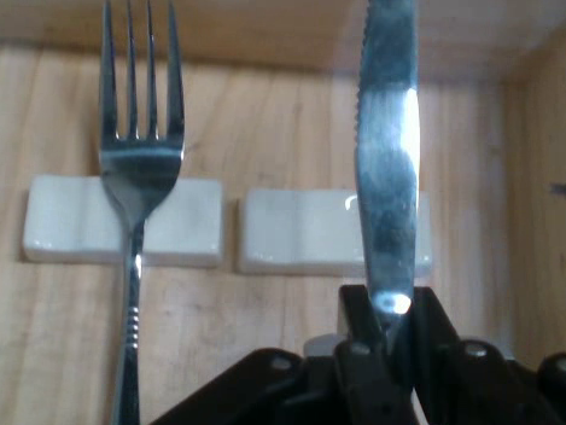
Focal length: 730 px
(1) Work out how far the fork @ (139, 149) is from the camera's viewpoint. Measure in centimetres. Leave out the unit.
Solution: 27.6
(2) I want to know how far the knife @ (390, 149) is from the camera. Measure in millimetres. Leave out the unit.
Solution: 173
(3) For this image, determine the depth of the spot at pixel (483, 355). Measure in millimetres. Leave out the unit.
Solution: 137
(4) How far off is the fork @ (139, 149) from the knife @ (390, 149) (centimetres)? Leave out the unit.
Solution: 13.1
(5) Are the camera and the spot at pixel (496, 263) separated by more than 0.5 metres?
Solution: no
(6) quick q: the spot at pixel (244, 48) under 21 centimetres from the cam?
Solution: no
